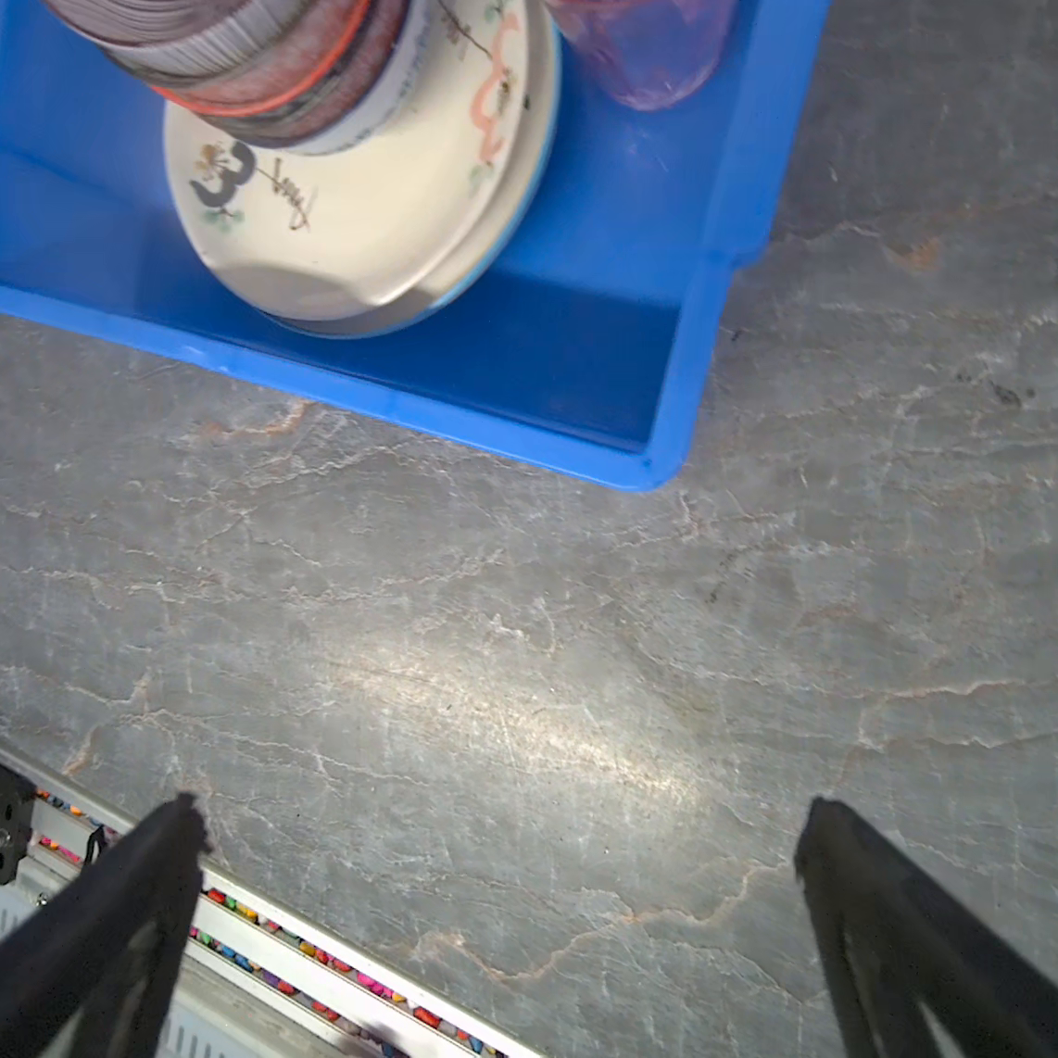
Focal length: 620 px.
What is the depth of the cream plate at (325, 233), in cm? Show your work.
Physical span ≈ 18.7 cm
Edge pixels: (197, 253), (527, 48)
Span in pixels = sqrt((527 - 197)^2 + (253 - 48)^2) = 388 px
Distance from the camera = focal length * physical span / span in pixels = 620 * 18.7 / 388 = 29.9 cm
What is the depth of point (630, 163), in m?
0.30
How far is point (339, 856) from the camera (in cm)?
36.2
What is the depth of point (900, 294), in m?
0.27
